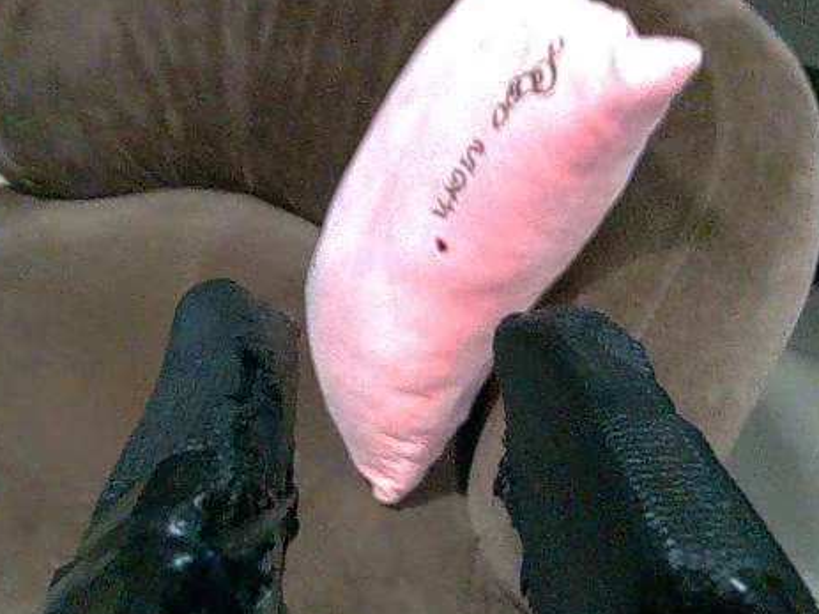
How long is the pink rectangular pillow @ <485, 213> physically, in metres? 0.352
Of the round brown velvet sofa chair @ <131, 283> and the pink rectangular pillow @ <485, 213>, which one is farther from the camera? round brown velvet sofa chair
